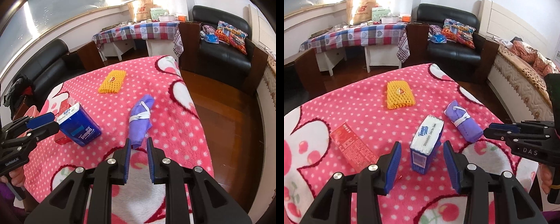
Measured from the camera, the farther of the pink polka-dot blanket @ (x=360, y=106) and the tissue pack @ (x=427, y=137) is the pink polka-dot blanket.
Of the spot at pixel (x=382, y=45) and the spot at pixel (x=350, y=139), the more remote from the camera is the spot at pixel (x=382, y=45).
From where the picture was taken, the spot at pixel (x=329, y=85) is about forty-two inches away.
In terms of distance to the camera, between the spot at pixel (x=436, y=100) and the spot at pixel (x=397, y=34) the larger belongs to the spot at pixel (x=397, y=34).
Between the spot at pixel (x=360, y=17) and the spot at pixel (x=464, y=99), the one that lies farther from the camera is the spot at pixel (x=360, y=17).
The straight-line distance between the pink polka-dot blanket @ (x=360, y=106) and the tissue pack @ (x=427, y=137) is seven inches.
